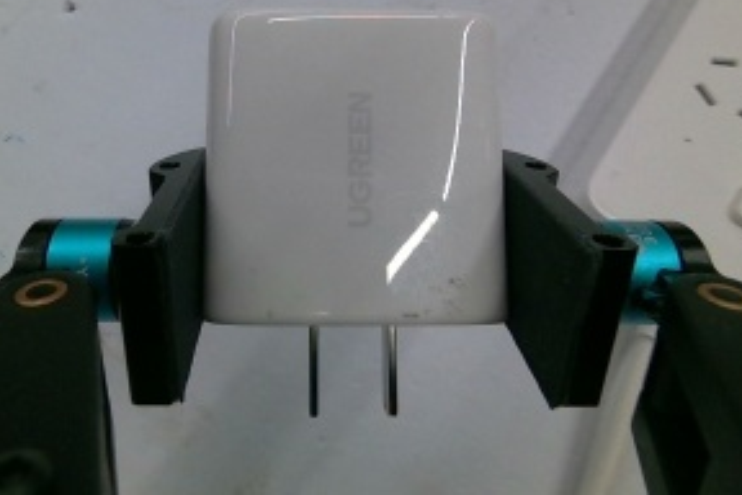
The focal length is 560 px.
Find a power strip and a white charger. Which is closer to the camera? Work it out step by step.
Power strip: at (722, 155), depth ~ 16.4 cm
White charger: at (354, 228), depth ~ 9.3 cm
Depths: 9.3 < 16.4
Closer to the camera: white charger
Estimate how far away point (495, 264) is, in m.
0.09
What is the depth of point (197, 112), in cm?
20.8
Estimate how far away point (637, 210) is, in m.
0.16
